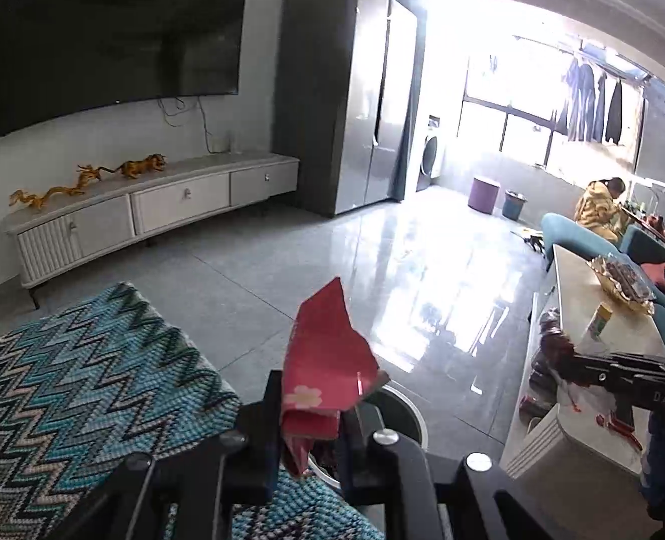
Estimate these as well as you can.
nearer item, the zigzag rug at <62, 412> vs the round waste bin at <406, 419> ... The zigzag rug.
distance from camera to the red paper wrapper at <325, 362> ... 9.7 centimeters.
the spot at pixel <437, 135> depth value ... 320.9 centimeters.
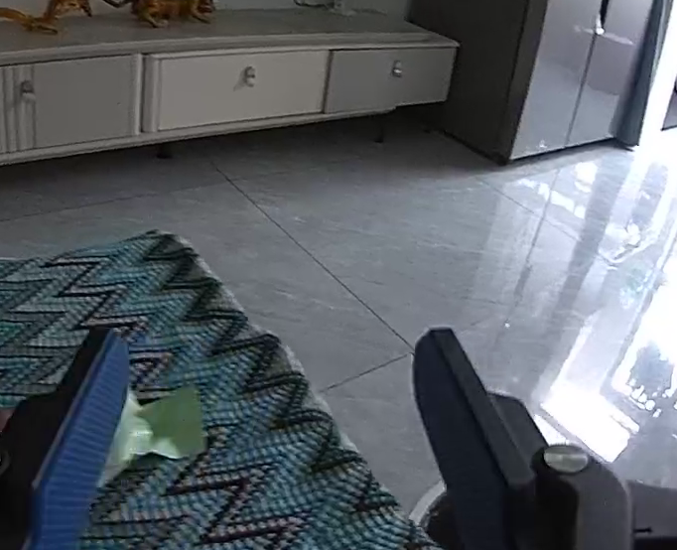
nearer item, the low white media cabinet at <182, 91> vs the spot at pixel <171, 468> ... The spot at pixel <171, 468>.
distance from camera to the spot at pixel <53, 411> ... 9.0 centimeters.
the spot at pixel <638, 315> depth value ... 149.3 centimeters.
